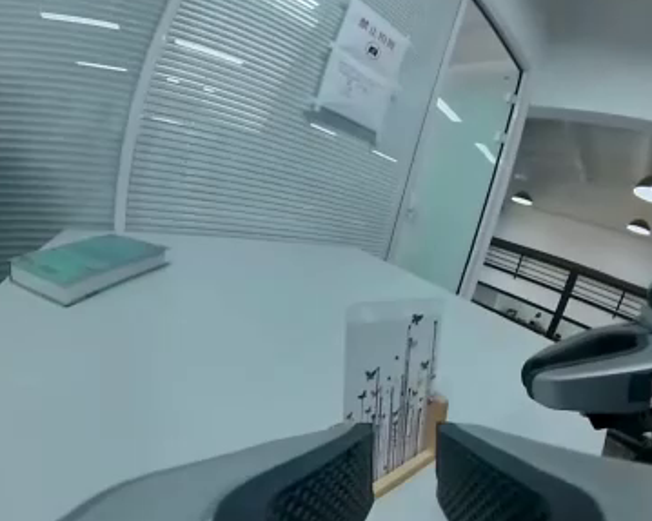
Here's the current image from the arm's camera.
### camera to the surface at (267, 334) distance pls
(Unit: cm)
39.3

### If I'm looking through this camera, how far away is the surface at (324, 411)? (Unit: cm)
25.9

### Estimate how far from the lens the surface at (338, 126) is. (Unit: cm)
107.1

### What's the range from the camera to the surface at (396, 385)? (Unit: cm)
17.1

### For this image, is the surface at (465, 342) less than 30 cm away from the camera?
No.

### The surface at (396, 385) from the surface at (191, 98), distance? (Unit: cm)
96.9

